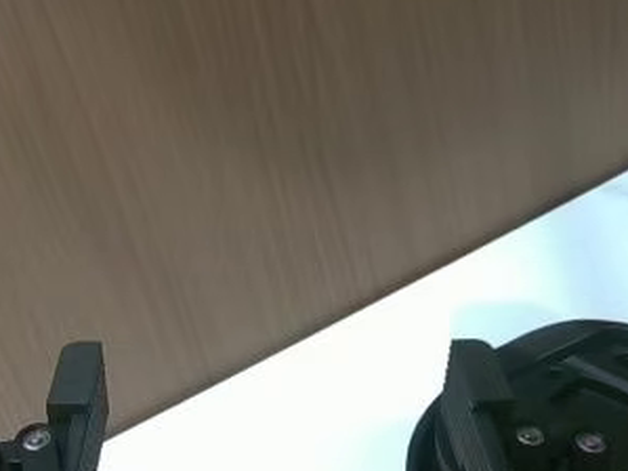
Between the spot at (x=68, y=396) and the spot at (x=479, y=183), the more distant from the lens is the spot at (x=479, y=183).
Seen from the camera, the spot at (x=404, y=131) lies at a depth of 44.3 cm.
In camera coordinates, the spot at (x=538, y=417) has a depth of 21.2 cm.
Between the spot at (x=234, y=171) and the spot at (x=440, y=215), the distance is 13.5 cm.
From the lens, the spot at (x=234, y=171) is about 40.0 cm away.
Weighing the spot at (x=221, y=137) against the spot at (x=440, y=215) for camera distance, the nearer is the spot at (x=221, y=137).
